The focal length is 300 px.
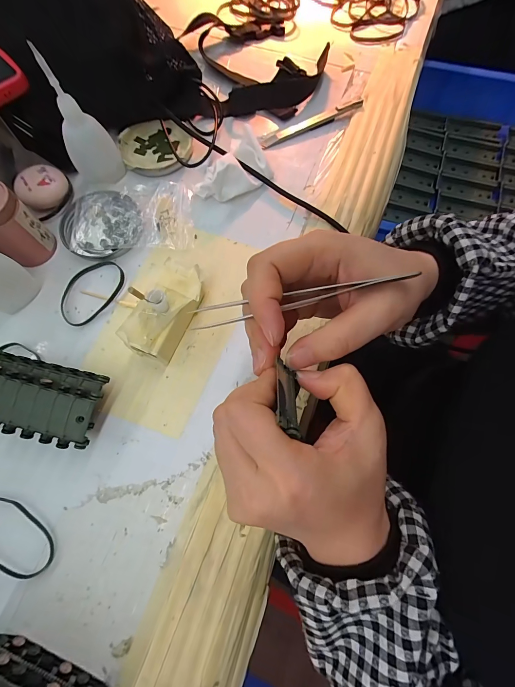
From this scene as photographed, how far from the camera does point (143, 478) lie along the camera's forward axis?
9.47 inches

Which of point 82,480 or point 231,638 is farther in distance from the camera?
point 82,480

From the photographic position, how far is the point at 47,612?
0.705ft

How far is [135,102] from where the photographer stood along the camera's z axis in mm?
327

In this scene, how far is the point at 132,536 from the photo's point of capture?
9.02 inches

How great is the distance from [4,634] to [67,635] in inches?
1.58

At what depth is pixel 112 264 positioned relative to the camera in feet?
0.975

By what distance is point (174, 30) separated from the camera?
0.426 metres

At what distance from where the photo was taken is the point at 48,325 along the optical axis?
28.0 cm

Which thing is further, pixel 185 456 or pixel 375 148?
pixel 375 148

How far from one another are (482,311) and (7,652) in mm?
424

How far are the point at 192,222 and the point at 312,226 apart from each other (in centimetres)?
12.3

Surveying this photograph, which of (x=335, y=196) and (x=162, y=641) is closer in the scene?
(x=162, y=641)

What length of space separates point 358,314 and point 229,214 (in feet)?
0.705

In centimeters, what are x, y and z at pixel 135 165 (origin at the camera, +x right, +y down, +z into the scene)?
(-13.4, -19.5, 33.3)

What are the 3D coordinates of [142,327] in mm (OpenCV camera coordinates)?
(-92, -13, 243)

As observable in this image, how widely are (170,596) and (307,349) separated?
20.1 cm

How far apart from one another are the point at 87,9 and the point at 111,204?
0.160m

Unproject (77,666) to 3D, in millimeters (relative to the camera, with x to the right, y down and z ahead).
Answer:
(-121, 217, 205)

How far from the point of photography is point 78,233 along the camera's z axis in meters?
0.304

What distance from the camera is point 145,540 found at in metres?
0.228
